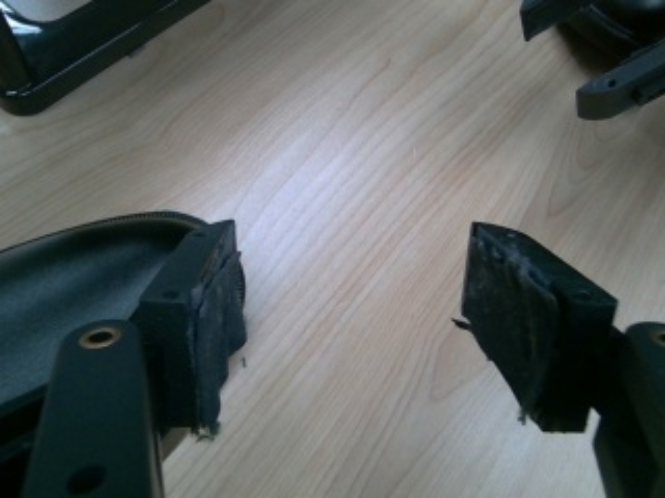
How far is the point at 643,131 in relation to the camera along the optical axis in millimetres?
303

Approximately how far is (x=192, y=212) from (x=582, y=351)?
170mm

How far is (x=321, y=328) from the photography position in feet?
0.651

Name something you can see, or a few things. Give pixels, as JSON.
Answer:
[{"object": "black shoe", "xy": [13, 312]}]

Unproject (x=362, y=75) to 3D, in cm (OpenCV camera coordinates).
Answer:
(1.7, -10.1, 26.3)

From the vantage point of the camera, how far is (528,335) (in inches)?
3.30

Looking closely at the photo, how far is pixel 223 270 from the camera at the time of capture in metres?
0.092

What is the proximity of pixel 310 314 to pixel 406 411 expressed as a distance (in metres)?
0.058

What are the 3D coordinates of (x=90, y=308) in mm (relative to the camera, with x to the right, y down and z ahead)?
(-86, 21, 155)

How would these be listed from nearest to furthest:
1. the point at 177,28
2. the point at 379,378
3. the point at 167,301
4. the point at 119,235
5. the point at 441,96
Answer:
1. the point at 167,301
2. the point at 119,235
3. the point at 379,378
4. the point at 177,28
5. the point at 441,96

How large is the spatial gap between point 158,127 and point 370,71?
0.415 ft

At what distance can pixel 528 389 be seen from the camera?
0.083 m

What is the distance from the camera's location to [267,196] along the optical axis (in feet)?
0.712

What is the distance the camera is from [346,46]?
0.883 ft

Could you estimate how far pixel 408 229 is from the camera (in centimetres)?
22.9

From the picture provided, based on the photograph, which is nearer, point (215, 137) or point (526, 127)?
point (215, 137)

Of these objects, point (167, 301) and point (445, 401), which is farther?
point (445, 401)

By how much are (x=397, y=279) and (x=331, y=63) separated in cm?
13.4
